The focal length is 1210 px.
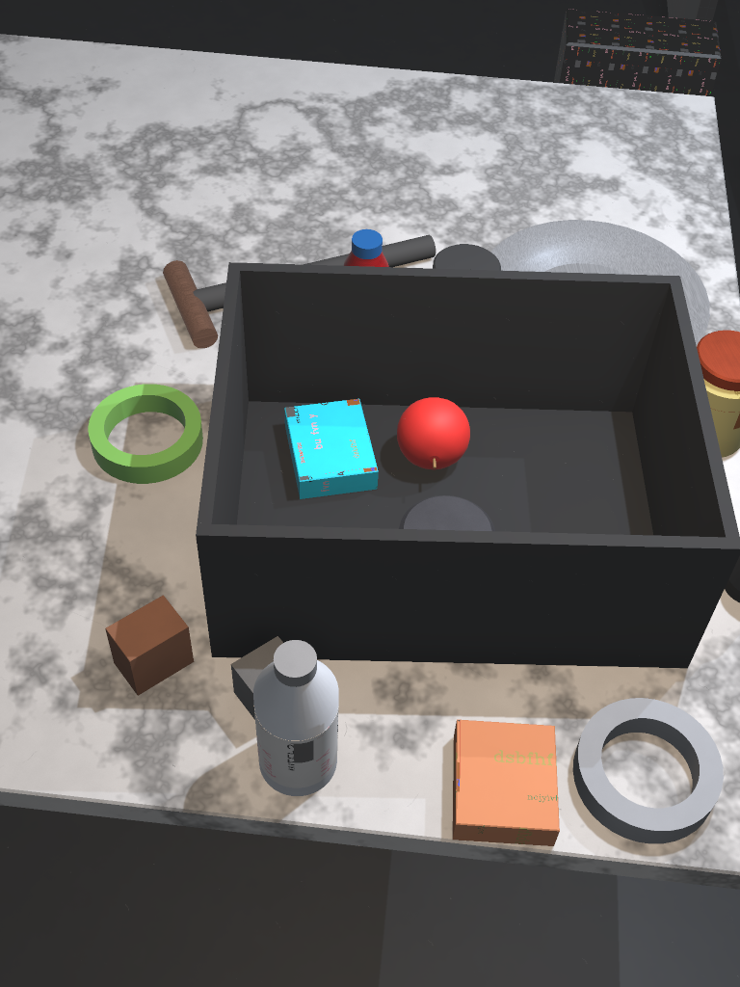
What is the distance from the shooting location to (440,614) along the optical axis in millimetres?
961

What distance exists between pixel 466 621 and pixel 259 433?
314 millimetres

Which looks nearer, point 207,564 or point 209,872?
point 207,564

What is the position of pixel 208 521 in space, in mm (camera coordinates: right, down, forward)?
(-118, 21, 890)

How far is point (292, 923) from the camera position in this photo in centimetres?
168.9

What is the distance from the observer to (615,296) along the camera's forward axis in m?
1.08

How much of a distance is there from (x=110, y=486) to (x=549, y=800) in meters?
0.49

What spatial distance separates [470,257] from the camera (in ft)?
3.83

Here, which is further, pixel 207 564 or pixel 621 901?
pixel 621 901

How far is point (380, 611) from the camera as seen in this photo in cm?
95.9

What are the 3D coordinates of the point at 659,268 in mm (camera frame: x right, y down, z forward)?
(315, -245, 1322)

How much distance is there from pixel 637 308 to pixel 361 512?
0.31 meters

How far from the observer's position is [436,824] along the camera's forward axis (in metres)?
0.93

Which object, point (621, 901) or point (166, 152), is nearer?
point (166, 152)

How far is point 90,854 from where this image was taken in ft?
5.71

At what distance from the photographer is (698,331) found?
1252 millimetres

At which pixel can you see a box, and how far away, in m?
(330, 448), 1.123 m

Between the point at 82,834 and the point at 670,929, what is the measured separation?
2.779 feet

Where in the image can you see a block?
[150, 645]
